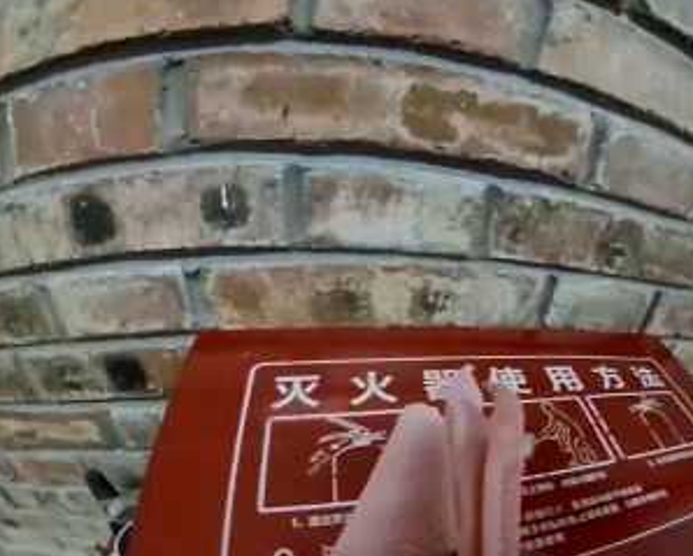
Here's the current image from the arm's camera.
The box at (x=647, y=454) and the spot at (x=661, y=196): which one is nearer to the camera?
Answer: the box at (x=647, y=454)
How far away from the viewer does the spot at (x=252, y=545) sit?
Answer: 4.4 in
What's the distance between the spot at (x=184, y=289) and the box at (x=647, y=454)?
Answer: 12.0 in
Guess how far the spot at (x=654, y=359) is from the lens.
Answer: 7.8 in
how far away is the spot at (x=631, y=466) from the spot at (x=384, y=110)
Answer: 9.3 in
Report the depth value at the spot at (x=631, y=466).
Answer: 4.7 in
Depth-wise, the spot at (x=184, y=289) or the spot at (x=384, y=110): which comes first?
Answer: the spot at (x=384, y=110)
Let me know the depth of the spot at (x=184, y=447).
Answer: 6.0 in
